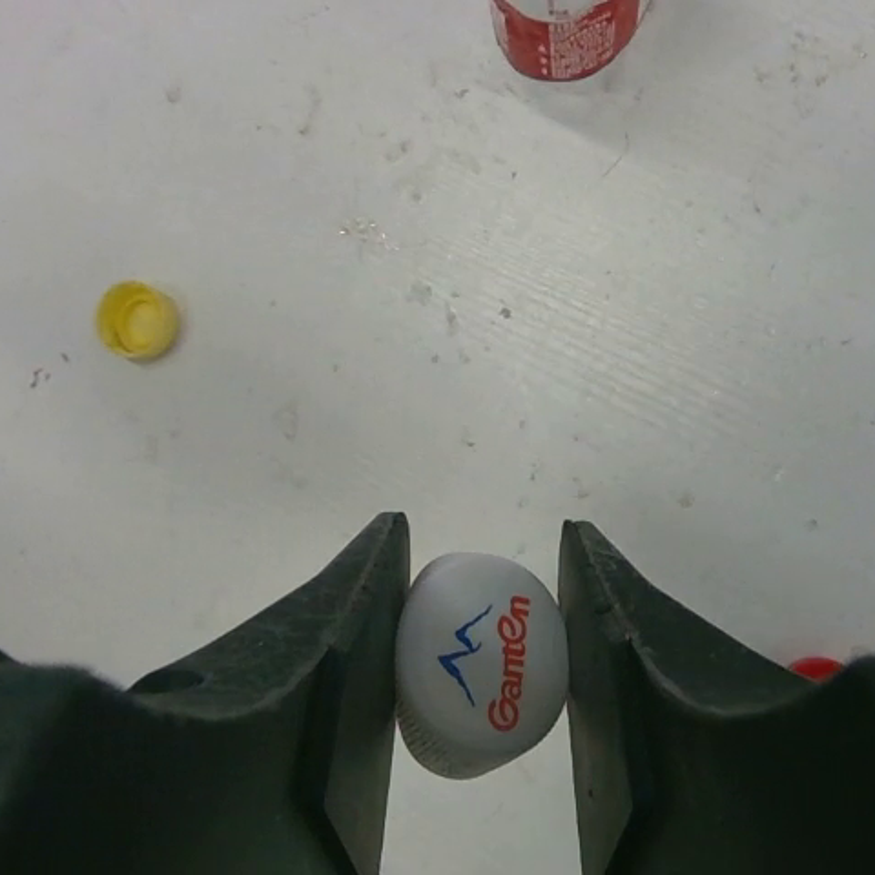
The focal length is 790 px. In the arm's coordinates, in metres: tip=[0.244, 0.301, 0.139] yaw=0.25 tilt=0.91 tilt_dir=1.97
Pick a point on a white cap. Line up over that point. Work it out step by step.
White cap: pixel (480, 627)
Where the gripper would land: (483, 533)
Gap right in the image ~ 0.004 m
Gap up in the image ~ -0.012 m
Image right, in the arm's axes = (cos(yaw), sin(yaw)) = (cos(0.25), sin(0.25)) = (0.969, 0.247)
Image up, in the arm's axes = (-sin(yaw), cos(yaw)) = (-0.247, 0.969)
Move = gap right * image right + gap up * image up = 0.004 * (0.969, 0.247) + (-0.012) * (-0.247, 0.969) = (0.007, -0.011) m
New position = tip + move = (0.244, 0.301) + (0.007, -0.011) = (0.251, 0.290) m
Length of the move = sqrt(0.007**2 + (-0.011)**2) = 0.013 m
Lined up already (within 0.02 m)? 0.013 < 0.02, so yes
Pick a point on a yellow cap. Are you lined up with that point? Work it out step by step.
Yellow cap: pixel (137, 310)
Where the gripper would land: (483, 533)
Gap right in the image ~ -0.171 m
Gap up in the image ~ 0.074 m
Image right, in the arm's axes = (cos(yaw), sin(yaw)) = (cos(0.25), sin(0.25)) = (0.969, 0.247)
Image up, in the arm's axes = (-sin(yaw), cos(yaw)) = (-0.247, 0.969)
Move = gap right * image right + gap up * image up = -0.171 * (0.969, 0.247) + 0.074 * (-0.247, 0.969) = (-0.184, 0.029) m
New position = tip + move = (0.244, 0.301) + (-0.184, 0.029) = (0.060, 0.330) m
Length of the move = sqrt((-0.184)**2 + 0.029**2) = 0.186 m
Lined up (within 0.02 m)? 0.186 >= 0.02, so no
